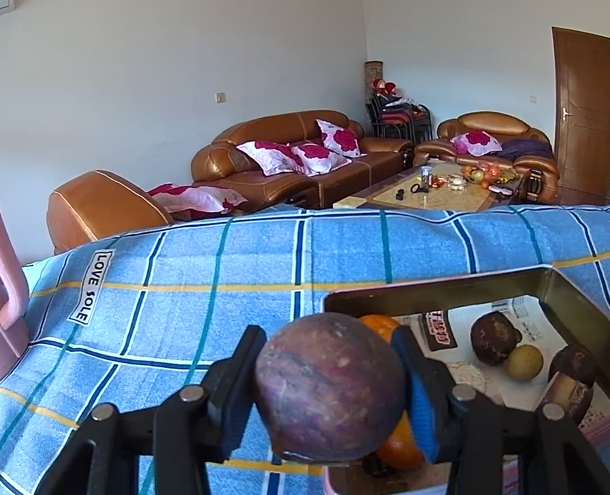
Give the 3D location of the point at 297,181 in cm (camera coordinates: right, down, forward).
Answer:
(-5.4, -42.6, 201.3)

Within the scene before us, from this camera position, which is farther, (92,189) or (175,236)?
(92,189)

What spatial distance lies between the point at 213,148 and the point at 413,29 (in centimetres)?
322.5

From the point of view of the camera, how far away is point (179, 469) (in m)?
0.050

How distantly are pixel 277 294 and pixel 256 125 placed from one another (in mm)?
2530

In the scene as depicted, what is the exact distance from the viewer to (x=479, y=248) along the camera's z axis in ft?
0.844

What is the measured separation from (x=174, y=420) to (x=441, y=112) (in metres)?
4.345

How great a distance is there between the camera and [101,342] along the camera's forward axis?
0.810ft

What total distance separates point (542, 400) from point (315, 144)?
2.660 meters

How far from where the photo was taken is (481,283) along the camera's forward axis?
22.1 centimetres

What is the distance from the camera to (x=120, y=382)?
208mm

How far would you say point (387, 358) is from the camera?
0.085 metres

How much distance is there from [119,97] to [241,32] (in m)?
1.305

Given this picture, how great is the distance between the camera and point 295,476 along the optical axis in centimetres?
13.8

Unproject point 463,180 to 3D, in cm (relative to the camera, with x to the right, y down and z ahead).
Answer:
(92.6, -39.9, 165.5)

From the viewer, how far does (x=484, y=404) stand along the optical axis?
66mm

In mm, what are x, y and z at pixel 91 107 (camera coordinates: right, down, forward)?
(-1474, -952, 1624)

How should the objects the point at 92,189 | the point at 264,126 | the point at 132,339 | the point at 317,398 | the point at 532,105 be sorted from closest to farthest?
the point at 317,398 < the point at 132,339 < the point at 92,189 < the point at 264,126 < the point at 532,105

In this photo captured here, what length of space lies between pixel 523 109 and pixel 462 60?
995mm

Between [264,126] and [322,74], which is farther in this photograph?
[322,74]

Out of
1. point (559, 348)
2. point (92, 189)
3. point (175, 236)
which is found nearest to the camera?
point (559, 348)

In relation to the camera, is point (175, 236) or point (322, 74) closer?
point (175, 236)

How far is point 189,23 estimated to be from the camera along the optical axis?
196.9cm
